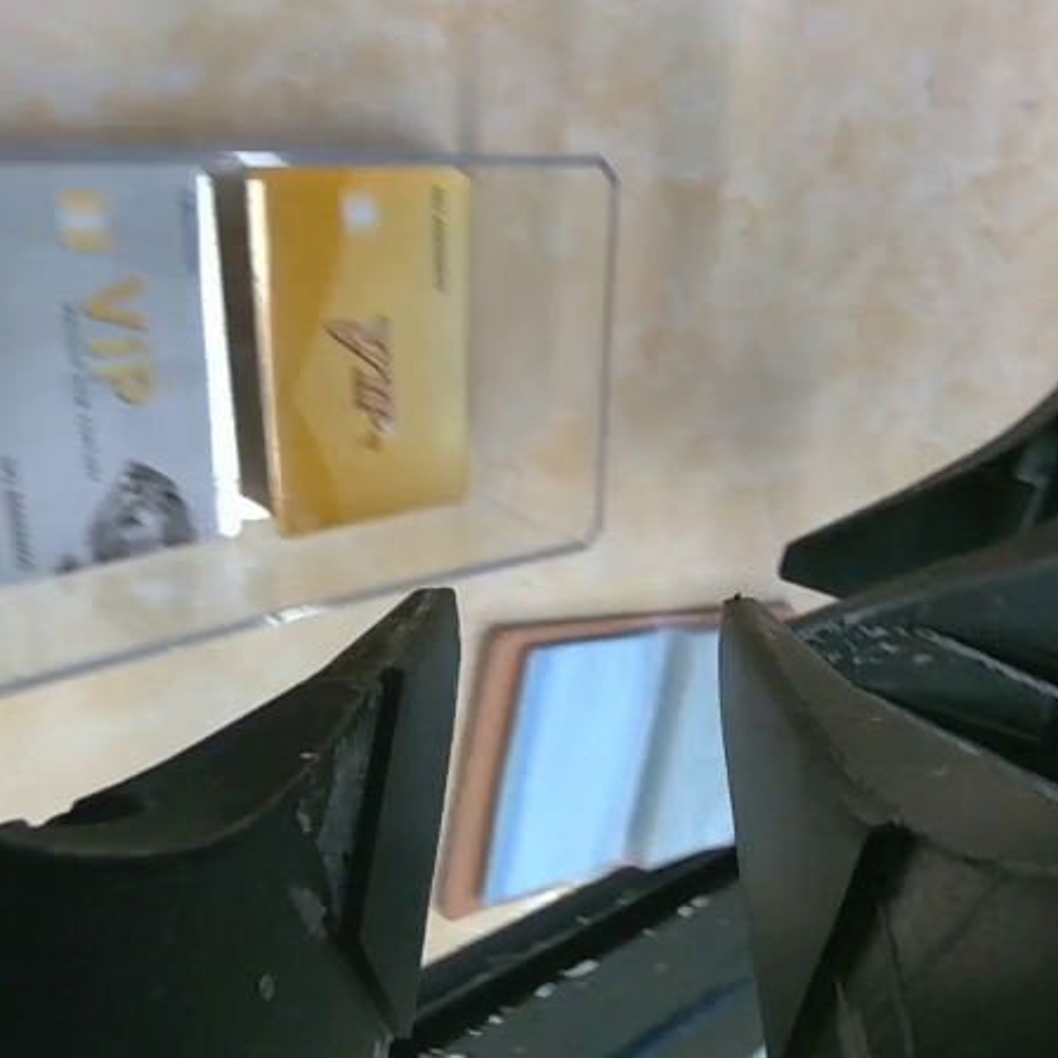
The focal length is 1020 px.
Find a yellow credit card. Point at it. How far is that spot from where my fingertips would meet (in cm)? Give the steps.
Where the fingertips would meet: pixel (581, 624), depth: about 14.9 cm
Yellow credit card: pixel (360, 230), depth: about 23.7 cm
Forward = object depth - fingertip depth = 23.7 - 14.9 = 8.8 cm
Right of the fingertips: about -5.1 cm
Down from the fingertips: about -8.0 cm
Distance = sqrt(forward^2 + right^2 + down^2) = sqrt(8.8^2 + (-5.1)^2 + (-8.0)^2) = 12.9 cm
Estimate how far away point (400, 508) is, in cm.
26.4
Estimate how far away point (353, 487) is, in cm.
25.3
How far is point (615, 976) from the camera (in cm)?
41.9
